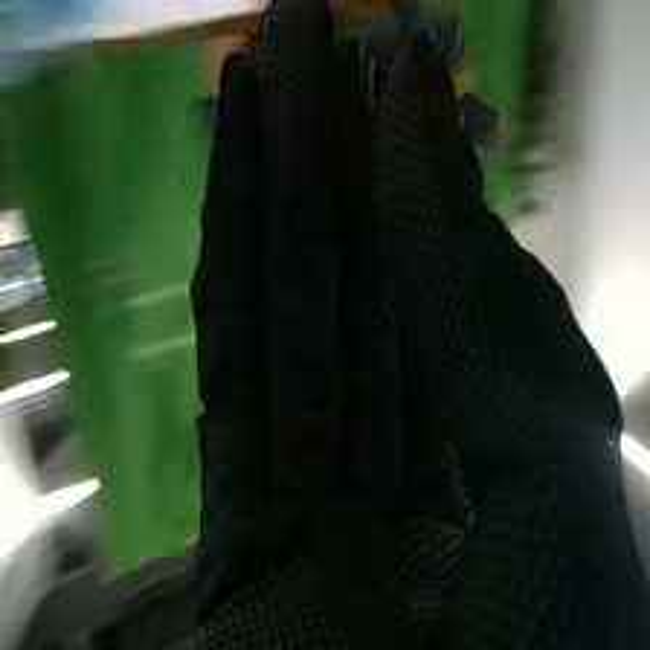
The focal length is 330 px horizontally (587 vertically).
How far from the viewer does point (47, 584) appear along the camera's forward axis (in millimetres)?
2550

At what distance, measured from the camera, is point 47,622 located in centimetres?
237.7

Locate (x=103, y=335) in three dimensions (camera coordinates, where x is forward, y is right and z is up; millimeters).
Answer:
(1242, -861, -27)

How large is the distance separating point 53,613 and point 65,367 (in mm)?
1938

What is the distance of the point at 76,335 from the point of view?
4.007ft

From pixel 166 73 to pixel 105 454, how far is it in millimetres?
869

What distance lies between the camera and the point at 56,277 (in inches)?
46.77

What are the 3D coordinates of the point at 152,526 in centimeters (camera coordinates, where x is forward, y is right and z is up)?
(140.3, -75.8, -49.4)

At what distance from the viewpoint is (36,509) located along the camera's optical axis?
2607 mm

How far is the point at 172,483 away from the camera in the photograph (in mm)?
1401

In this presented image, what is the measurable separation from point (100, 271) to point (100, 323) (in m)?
0.112

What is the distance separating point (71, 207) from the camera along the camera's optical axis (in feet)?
3.833

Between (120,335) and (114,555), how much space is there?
0.548 m

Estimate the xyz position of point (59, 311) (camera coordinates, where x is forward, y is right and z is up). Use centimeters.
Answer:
(120.2, -99.5, 2.3)

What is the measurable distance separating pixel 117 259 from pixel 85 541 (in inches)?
86.80

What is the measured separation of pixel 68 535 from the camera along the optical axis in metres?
2.628

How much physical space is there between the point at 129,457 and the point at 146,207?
57.8cm

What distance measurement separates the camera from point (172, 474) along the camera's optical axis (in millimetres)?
1396
